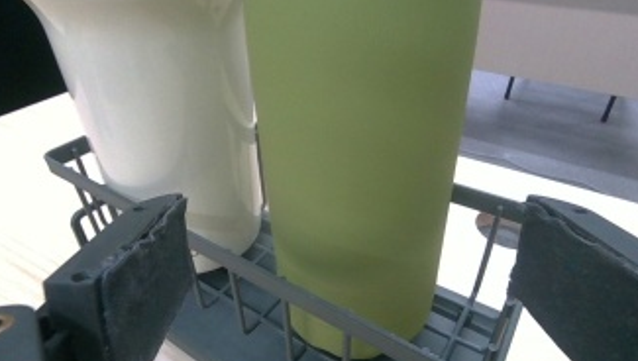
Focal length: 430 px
Tell me the distance between the camera and the bottle at (358, 148).
Answer: 122 millimetres
Which one is more in the foreground, pixel (230, 358) or pixel (71, 6)?
Answer: pixel (71, 6)
Can you tell if pixel (230, 63) is closer to the camera than pixel (319, 42)?
Answer: no
Would you say pixel (629, 128) or pixel (568, 2) is farther from the camera?
Answer: pixel (629, 128)
